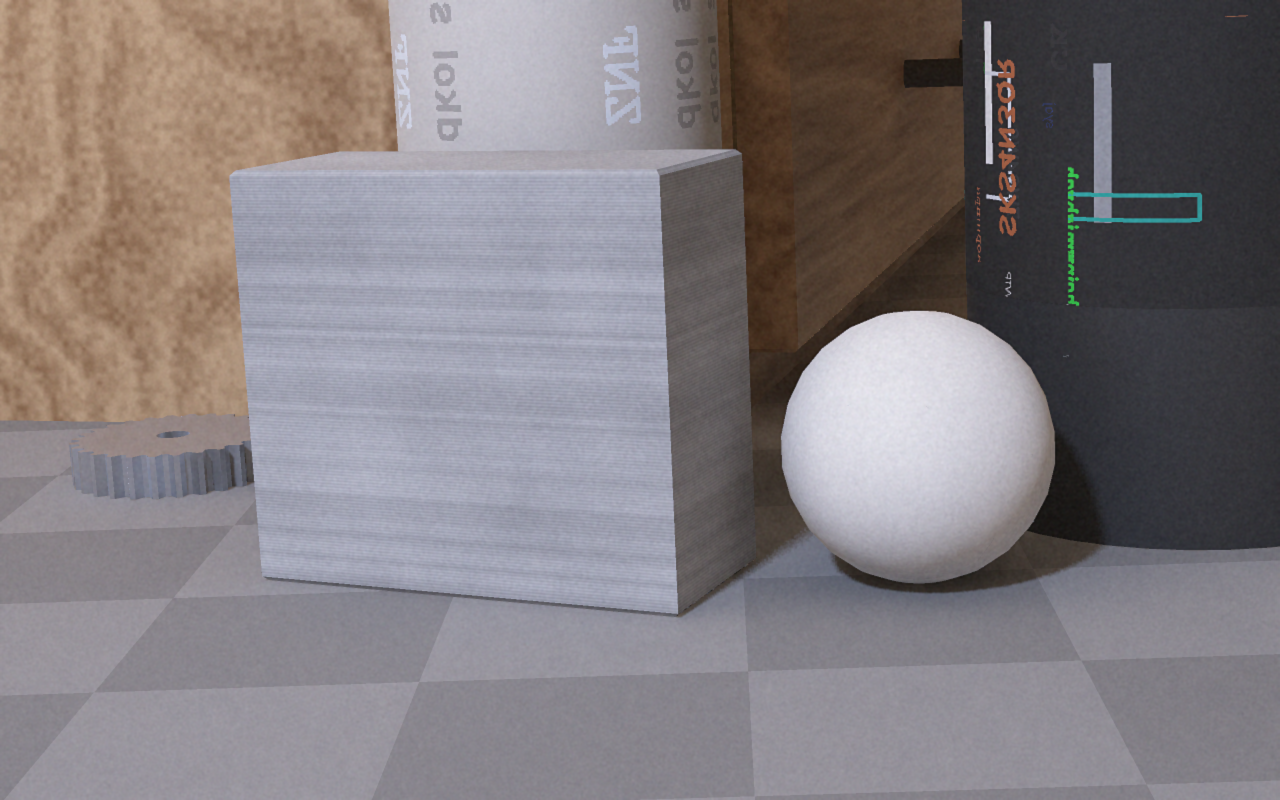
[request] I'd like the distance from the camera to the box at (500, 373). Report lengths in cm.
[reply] 33.6 cm
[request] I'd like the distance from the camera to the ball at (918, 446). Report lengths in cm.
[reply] 32.2 cm
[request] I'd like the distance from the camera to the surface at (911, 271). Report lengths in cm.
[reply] 67.7 cm
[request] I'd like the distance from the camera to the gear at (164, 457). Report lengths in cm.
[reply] 42.4 cm
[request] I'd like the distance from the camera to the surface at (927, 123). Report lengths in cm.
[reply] 65.9 cm
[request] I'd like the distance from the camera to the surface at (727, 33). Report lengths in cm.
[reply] 45.6 cm
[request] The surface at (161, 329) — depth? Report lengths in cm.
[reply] 49.2 cm
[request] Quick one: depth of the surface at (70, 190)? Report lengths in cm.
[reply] 49.1 cm
